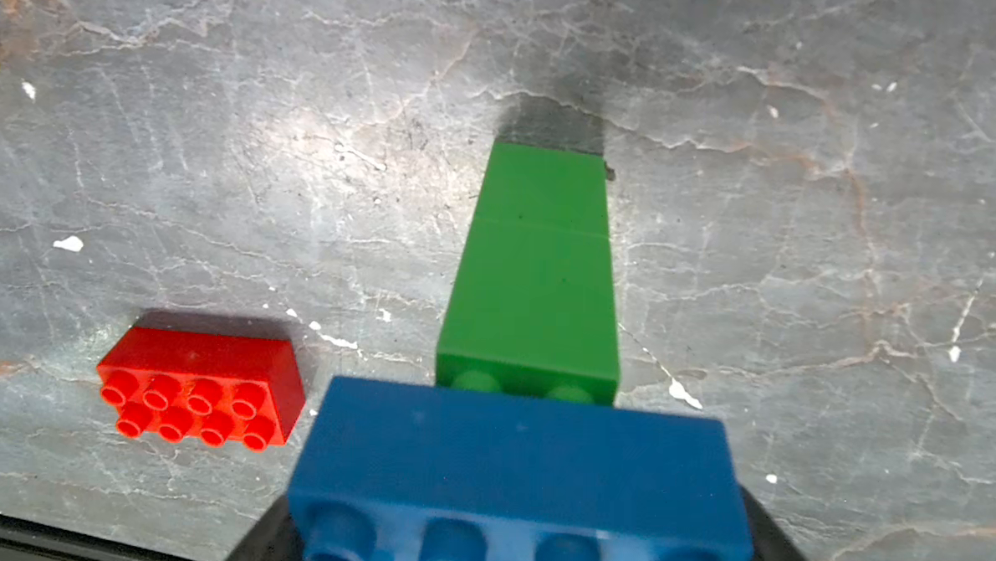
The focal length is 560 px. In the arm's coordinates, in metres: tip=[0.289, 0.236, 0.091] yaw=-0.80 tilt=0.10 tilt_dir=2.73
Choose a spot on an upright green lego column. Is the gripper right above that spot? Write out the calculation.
Upright green lego column: pixel (535, 271)
Spot straight below the gripper: (517, 518)
Offset right in the picture ≈ 0.000 m
Offset up in the picture ≈ 0.023 m
Picture right, in the arm's axes = (cos(yaw), sin(yaw)) = (cos(-0.80), sin(-0.80)) = (0.697, -0.717)
Picture up, in the arm's axes = (-sin(yaw), cos(yaw)) = (0.717, 0.697)
Move = offset right × picture right + offset up × picture up = 0.000 × (0.697, -0.717) + 0.023 × (0.717, 0.697) = (0.016, 0.016) m
Target = tip + move = (0.289, 0.236) + (0.016, 0.016) = (0.305, 0.252) m
Distance to move = √(0.016² + 0.016²) = 0.023 m
Lined up (within 0.02 m)? 0.023 ≥ 0.02, so no
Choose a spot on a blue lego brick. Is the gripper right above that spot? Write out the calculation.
Blue lego brick: pixel (518, 460)
Spot straight below the gripper: (517, 518)
Offset right in the picture ≈ 0.000 m
Offset up in the picture ≈ 0.020 m
Picture right, in the arm's axes = (cos(yaw), sin(yaw)) = (cos(-0.80), sin(-0.80)) = (0.697, -0.717)
Picture up, in the arm's axes = (-sin(yaw), cos(yaw)) = (0.717, 0.697)
Move = offset right × picture right + offset up × picture up = 0.000 × (0.697, -0.717) + 0.020 × (0.717, 0.697) = (0.014, 0.014) m
Target = tip + move = (0.289, 0.236) + (0.014, 0.014) = (0.303, 0.250) m
Distance to move = √(0.014² + 0.014²) = 0.01980 m
Lined up (within 0.02 m)? 0.01980 < 0.02, so yes
